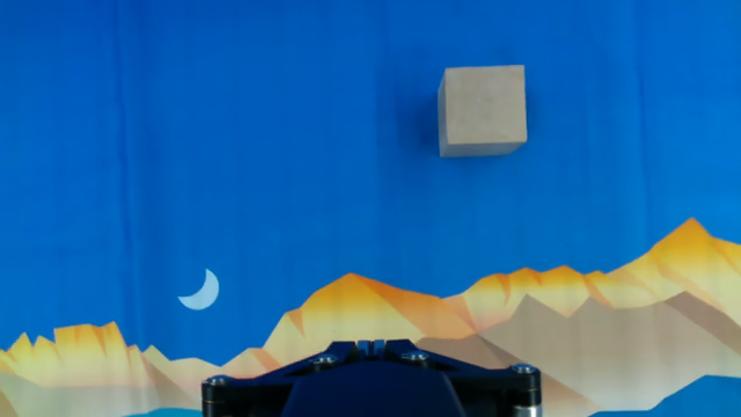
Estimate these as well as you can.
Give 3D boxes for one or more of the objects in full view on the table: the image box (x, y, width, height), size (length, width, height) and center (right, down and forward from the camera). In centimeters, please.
1. beige cube: [438, 65, 89, 93], [6.5, 6.3, 5.9], [8.7, -7.4, 42.9] cm

